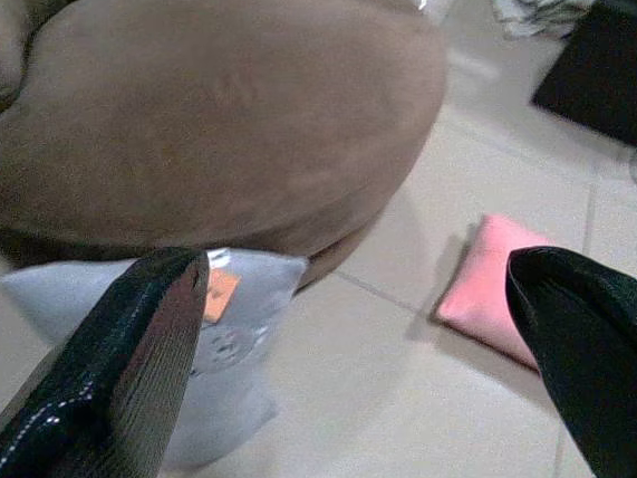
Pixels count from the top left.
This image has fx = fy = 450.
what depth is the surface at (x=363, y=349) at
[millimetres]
Roughly 810 millimetres from the viewpoint.
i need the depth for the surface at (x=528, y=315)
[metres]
Looks like 0.097 metres.
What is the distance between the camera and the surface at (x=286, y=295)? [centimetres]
49.5 centimetres from the camera.
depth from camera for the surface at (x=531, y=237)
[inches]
Close to 34.0 inches.
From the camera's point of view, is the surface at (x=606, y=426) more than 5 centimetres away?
yes
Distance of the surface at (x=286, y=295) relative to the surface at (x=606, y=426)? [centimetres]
Somewhere around 43.0 centimetres.
